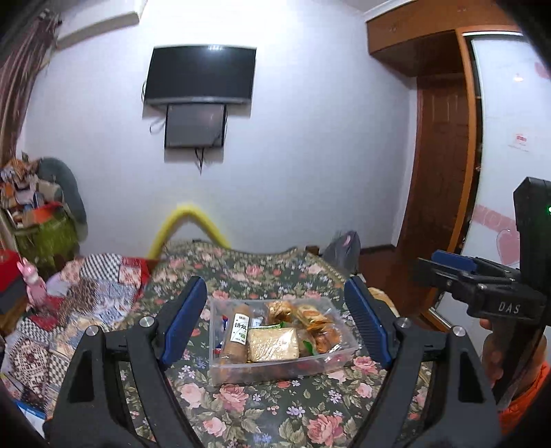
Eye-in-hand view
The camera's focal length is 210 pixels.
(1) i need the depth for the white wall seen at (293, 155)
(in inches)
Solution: 59.4 in
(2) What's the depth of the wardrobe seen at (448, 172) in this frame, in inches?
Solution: 55.3 in
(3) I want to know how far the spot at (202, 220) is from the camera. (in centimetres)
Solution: 144.3 cm
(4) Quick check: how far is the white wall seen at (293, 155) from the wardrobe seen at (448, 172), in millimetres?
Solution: 1432 mm
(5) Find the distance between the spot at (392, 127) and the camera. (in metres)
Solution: 1.698 m
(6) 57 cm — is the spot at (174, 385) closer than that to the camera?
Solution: yes
